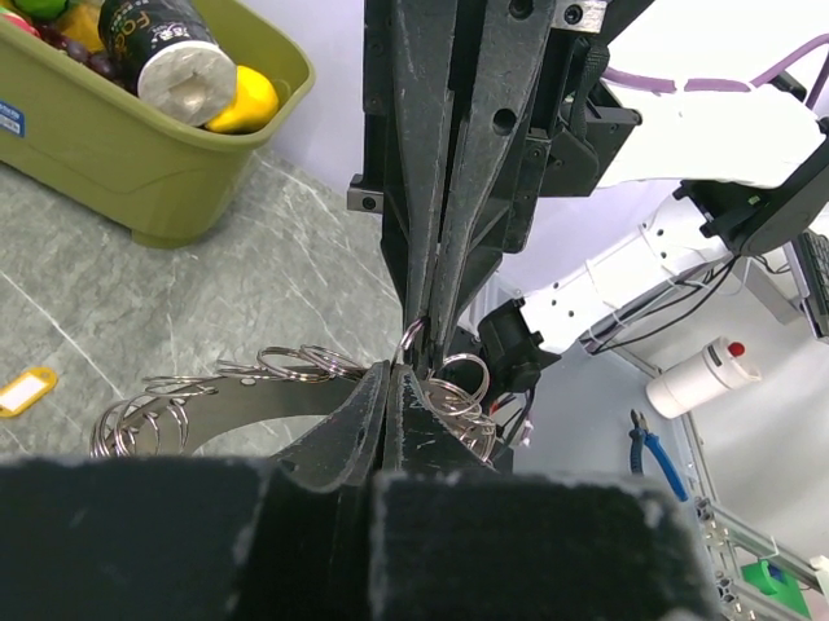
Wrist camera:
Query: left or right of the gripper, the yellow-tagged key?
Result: Left
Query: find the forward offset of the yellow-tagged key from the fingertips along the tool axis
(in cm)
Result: 12.1 cm
